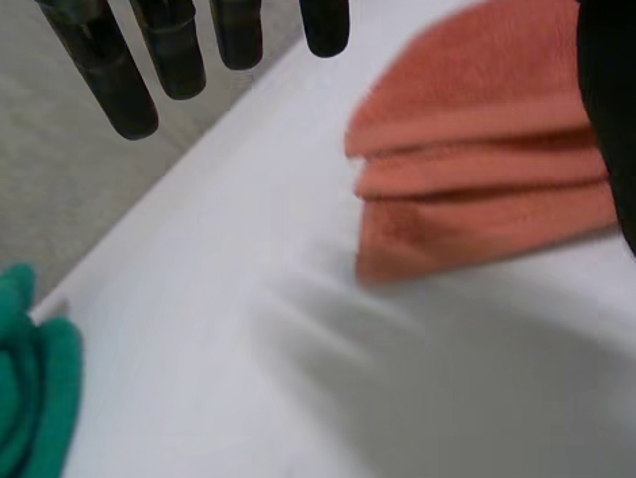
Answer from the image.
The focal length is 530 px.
Checking: how far is the point at column 330, row 252 from my camera right now? Measure in centimetres.
Answer:
28.9 cm
Measure the point at column 112, row 130 to the point at column 460, row 355, straight line. Measure in centimetres.
Answer:
55.9 cm
Where along the depth axis is the point at column 460, row 355, counting from the camera? Measure in centimetres.
Answer:
19.1 cm
Is the distance from the camera to the point at column 187, row 290 greater than the distance to the point at column 112, row 130? Return a boolean.
Answer:
false
Less than 70 cm between the lens and the point at column 12, row 8? Return a boolean.
Answer:
true
